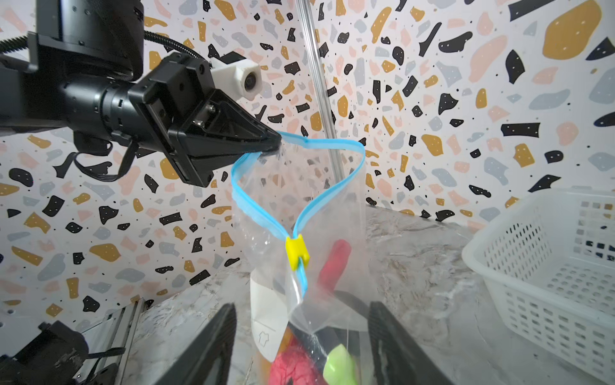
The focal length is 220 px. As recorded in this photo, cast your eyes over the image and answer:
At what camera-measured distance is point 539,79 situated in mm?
360

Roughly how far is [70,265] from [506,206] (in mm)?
1003

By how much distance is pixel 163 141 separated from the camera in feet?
0.61

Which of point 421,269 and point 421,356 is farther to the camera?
point 421,269

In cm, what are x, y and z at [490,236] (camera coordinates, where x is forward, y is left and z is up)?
(30.1, -26.2, -6.1)

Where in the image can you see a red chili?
[334,263]

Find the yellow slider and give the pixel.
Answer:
(297, 250)

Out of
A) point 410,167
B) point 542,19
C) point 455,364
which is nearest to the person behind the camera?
point 455,364

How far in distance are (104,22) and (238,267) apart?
547 mm

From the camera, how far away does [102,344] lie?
46.5cm

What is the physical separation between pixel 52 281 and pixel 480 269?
0.85m

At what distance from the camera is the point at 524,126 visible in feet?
1.29

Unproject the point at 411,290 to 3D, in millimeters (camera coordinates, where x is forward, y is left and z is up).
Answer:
(383, -192, -166)

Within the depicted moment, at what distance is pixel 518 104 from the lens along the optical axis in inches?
15.32

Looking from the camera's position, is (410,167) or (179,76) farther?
(410,167)

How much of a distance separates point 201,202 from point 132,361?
0.36 metres

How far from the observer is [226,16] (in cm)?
64.0

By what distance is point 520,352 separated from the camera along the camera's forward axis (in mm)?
260

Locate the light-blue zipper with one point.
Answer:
(253, 206)

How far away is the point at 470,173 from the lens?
49.0 centimetres
